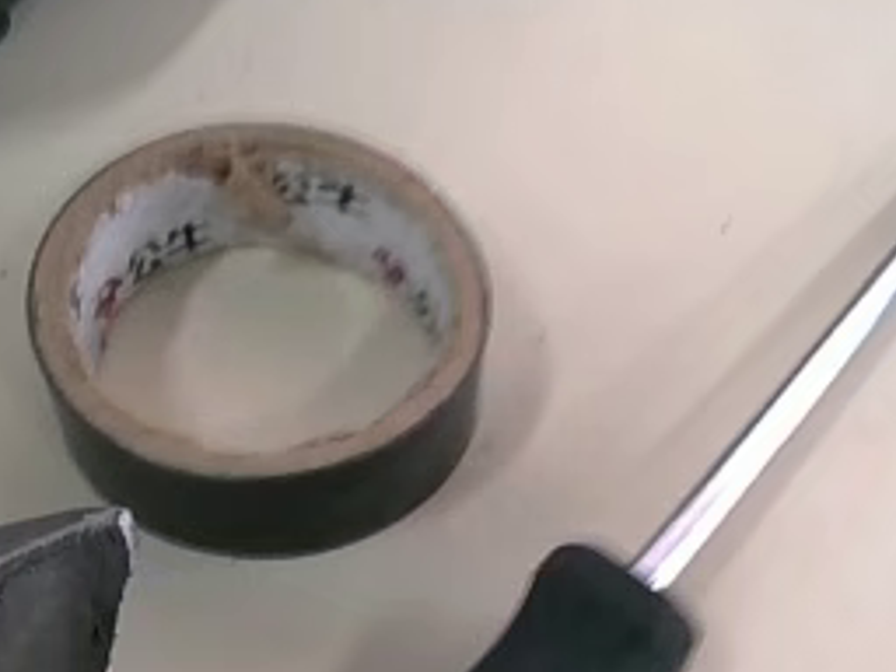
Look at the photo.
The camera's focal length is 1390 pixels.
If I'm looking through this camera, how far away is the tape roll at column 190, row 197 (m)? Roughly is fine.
Close to 0.17 m.
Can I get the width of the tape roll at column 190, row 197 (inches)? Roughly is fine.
Best guess: 2 in.
